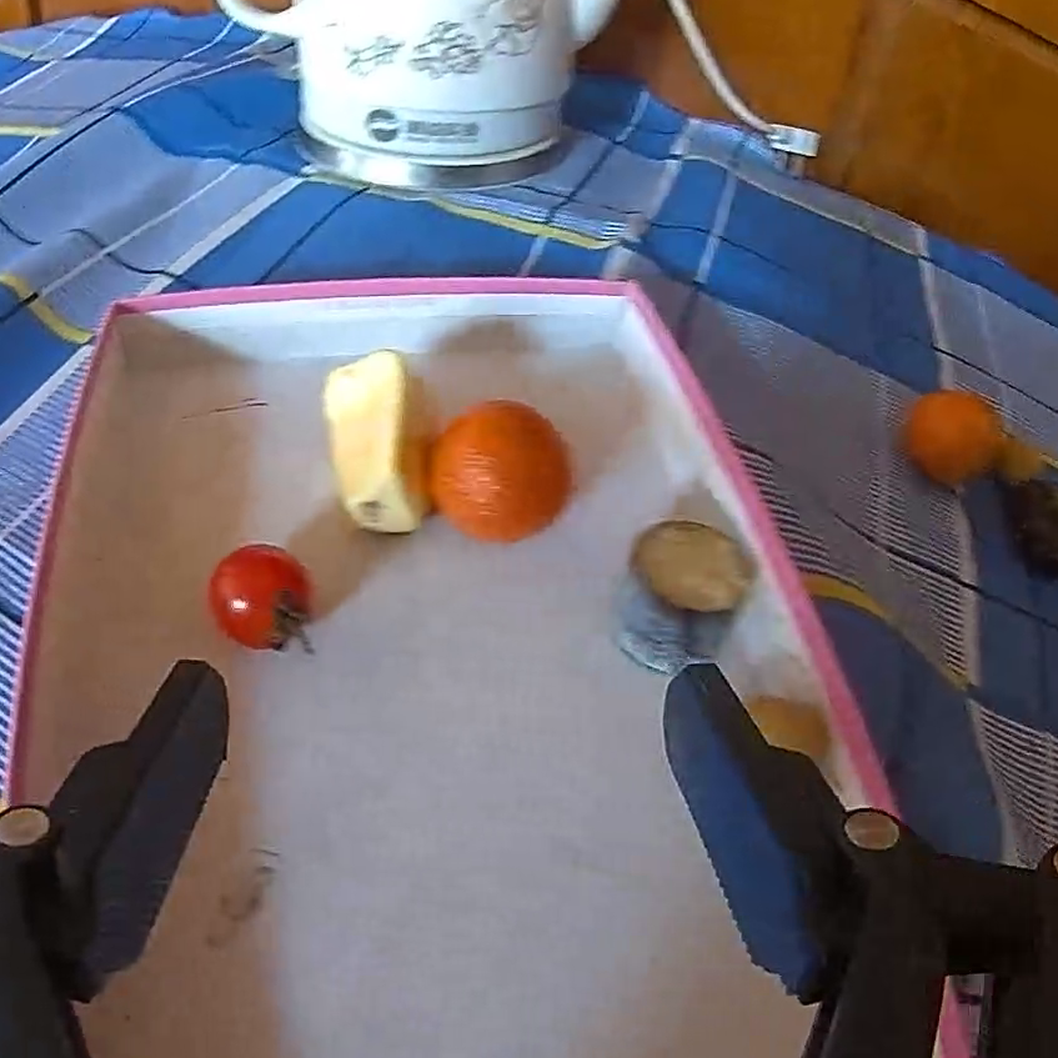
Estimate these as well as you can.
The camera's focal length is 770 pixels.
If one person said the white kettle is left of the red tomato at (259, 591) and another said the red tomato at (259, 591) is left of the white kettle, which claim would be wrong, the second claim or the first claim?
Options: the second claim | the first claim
the first claim
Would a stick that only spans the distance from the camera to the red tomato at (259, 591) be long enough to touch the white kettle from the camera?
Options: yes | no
no
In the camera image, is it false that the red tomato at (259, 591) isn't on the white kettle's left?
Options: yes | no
yes
